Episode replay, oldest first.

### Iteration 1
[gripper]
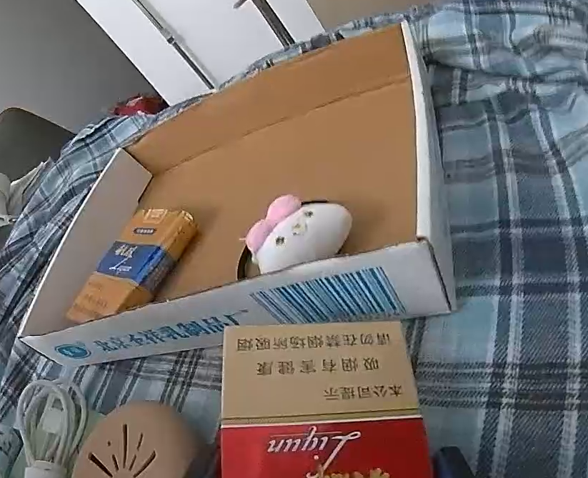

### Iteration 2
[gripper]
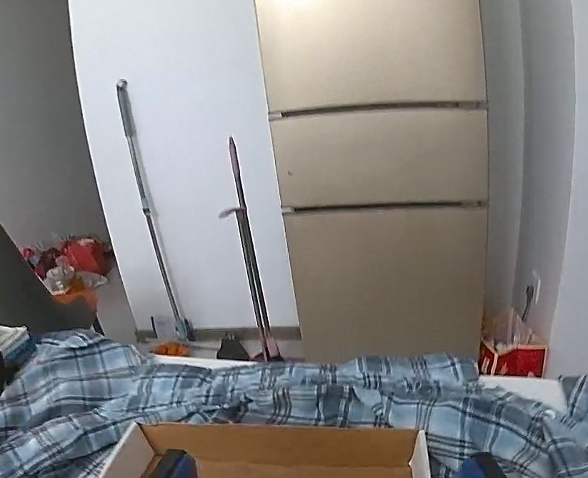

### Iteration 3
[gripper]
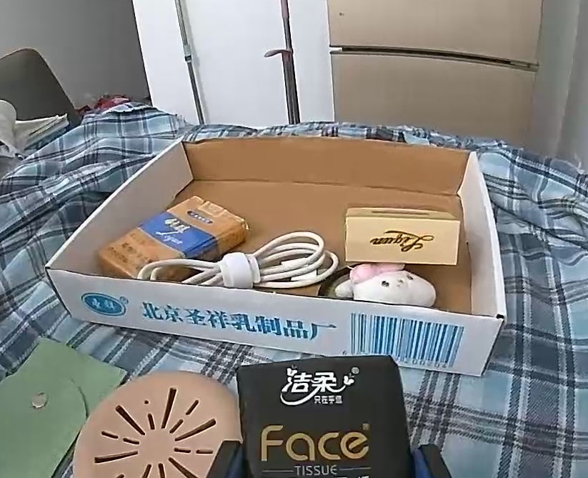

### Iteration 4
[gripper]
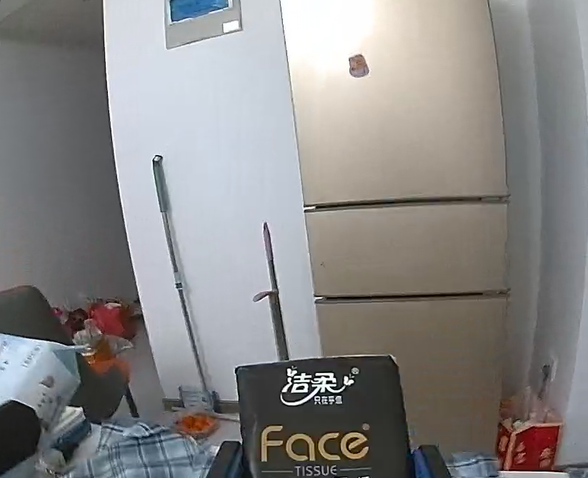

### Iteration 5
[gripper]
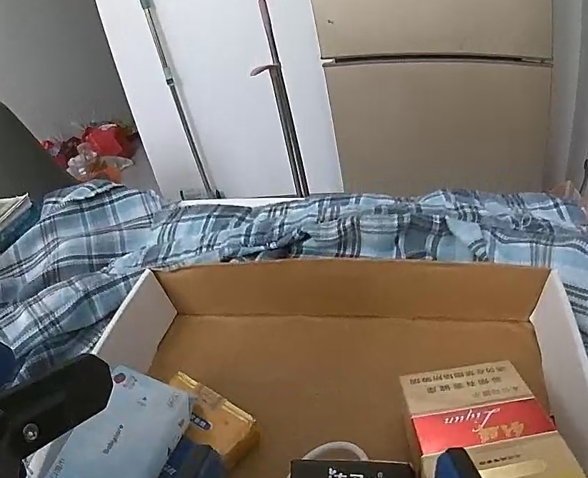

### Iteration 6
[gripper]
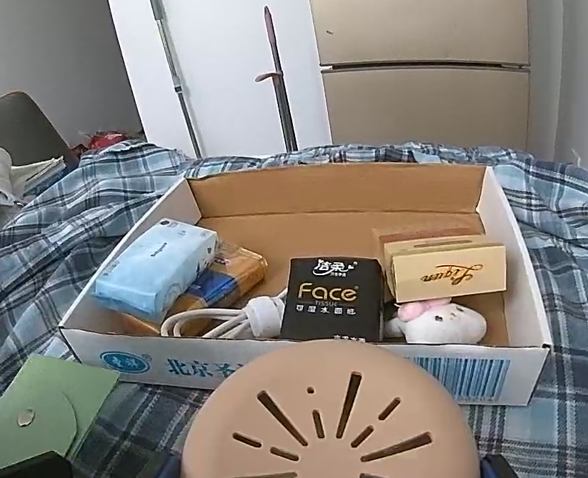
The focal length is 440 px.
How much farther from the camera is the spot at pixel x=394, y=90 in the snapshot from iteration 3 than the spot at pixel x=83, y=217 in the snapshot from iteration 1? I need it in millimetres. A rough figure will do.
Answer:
788 mm
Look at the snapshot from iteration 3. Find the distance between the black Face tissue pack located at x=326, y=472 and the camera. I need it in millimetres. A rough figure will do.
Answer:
Roughly 99 mm
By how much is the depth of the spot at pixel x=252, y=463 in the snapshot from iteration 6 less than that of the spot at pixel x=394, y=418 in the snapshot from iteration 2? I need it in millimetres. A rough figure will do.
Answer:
251 mm
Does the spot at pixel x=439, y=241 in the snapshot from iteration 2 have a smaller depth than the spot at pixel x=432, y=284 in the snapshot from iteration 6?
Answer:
Nope
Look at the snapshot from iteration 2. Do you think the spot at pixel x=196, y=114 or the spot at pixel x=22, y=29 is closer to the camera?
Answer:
The spot at pixel x=196, y=114
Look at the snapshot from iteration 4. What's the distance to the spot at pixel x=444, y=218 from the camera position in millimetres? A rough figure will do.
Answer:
Roughly 1060 mm
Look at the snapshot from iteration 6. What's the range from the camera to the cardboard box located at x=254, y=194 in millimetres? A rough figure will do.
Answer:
Roughly 353 mm
